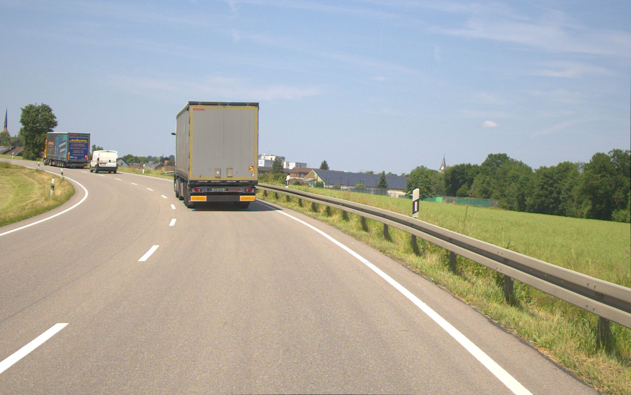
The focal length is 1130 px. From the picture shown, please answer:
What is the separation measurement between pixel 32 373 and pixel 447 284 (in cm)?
827

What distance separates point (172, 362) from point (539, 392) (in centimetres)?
299

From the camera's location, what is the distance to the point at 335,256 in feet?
67.5

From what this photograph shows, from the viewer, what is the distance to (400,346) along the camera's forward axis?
10074mm

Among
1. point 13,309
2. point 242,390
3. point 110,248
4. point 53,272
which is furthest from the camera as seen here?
point 110,248

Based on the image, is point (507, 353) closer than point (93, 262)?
Yes

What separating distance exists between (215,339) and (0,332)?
2.15 m

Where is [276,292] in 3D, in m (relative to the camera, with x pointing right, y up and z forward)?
(-0.48, -1.26, 14.40)

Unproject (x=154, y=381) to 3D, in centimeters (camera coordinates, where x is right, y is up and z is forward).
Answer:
(-117, -138, 828)

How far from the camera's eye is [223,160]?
4021cm

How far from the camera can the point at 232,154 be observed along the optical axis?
4026cm

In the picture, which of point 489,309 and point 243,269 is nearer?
point 489,309

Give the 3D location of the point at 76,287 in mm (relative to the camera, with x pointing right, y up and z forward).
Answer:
(-3135, -1228, 14868)

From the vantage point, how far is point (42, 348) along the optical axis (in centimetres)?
983

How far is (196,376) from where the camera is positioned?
335 inches

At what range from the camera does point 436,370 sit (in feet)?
28.6

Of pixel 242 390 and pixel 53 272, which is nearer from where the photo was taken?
pixel 242 390

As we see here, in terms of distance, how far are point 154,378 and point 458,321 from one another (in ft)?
13.8

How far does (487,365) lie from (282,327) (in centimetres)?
280

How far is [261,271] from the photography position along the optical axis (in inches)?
692

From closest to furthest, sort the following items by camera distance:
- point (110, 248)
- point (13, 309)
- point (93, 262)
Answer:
point (13, 309)
point (93, 262)
point (110, 248)

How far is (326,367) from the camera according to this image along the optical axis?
8.96 meters

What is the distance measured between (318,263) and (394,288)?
13.5 feet
